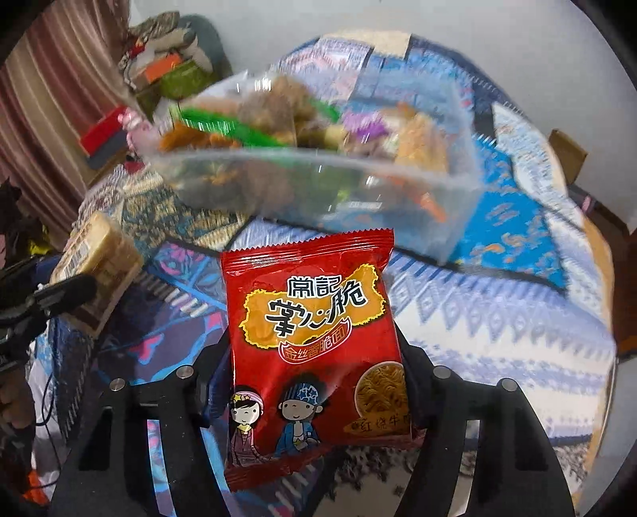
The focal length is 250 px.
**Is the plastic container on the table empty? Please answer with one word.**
No

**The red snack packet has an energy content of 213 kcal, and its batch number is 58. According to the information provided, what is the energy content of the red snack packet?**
213 kcal

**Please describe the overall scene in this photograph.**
A black gripper holds a red snack packet with cartoon figures above a round table covered with a patchwork-patterned cloth. Behind it stands a clear plastic container filled with assorted packaged items. A striped curtain, a pale wall and a pile of assorted objects are visible in the background.

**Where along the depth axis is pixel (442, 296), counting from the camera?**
roughly 133 millimeters

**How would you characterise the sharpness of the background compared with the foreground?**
The background is softer and blurrier than the sharply focused foreground.

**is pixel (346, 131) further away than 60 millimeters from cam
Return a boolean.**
true

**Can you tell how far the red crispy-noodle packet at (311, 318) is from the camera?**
roughly 92 millimeters

